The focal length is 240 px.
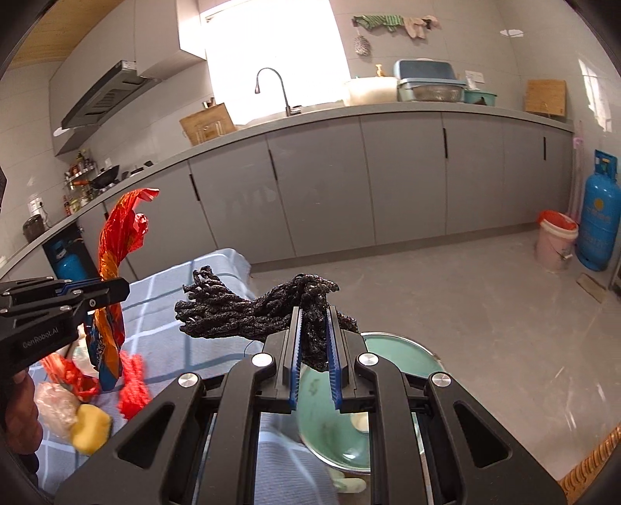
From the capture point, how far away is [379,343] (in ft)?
1.150

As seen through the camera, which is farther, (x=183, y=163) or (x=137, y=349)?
(x=183, y=163)

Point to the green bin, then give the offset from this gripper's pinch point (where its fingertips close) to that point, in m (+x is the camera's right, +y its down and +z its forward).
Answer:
(404,357), offset (0.147, 0.127, 0.208)

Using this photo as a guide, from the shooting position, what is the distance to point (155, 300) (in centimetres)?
38.3

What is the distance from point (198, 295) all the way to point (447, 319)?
922 millimetres

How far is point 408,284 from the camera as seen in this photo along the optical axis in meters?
1.028

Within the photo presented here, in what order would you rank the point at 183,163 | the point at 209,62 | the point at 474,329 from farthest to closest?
the point at 209,62
the point at 183,163
the point at 474,329

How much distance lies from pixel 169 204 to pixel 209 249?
1.160ft

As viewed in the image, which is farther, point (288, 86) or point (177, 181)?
point (288, 86)

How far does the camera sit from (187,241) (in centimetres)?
126.2

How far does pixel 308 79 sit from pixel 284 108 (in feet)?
0.874

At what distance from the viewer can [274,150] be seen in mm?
1004

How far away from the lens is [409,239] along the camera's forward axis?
3.907 ft

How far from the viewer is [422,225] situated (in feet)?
3.751

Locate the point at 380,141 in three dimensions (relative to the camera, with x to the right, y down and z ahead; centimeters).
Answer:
(31.1, -50.8, 95.4)

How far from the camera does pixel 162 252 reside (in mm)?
1307

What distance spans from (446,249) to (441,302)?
427mm

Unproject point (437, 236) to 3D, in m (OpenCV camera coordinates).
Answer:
(0.687, -0.101, 1.171)
